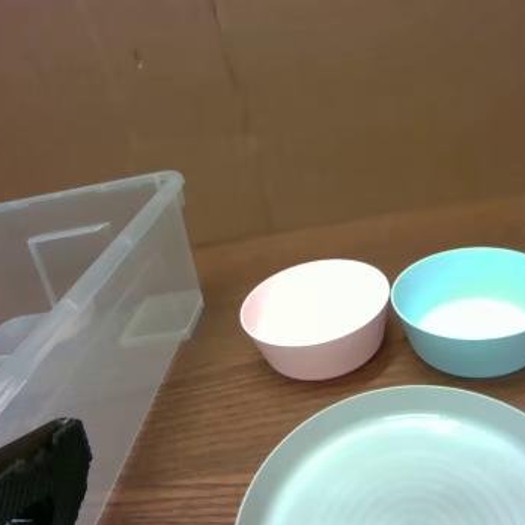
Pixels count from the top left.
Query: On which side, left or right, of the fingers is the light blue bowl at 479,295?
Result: right
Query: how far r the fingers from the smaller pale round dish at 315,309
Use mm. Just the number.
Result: 345
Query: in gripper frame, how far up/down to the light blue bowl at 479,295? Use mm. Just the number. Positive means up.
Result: -117
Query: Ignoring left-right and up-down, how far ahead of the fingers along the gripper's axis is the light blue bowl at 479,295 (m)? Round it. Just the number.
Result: 0.29
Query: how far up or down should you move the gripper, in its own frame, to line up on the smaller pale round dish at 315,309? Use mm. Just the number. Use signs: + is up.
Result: -144
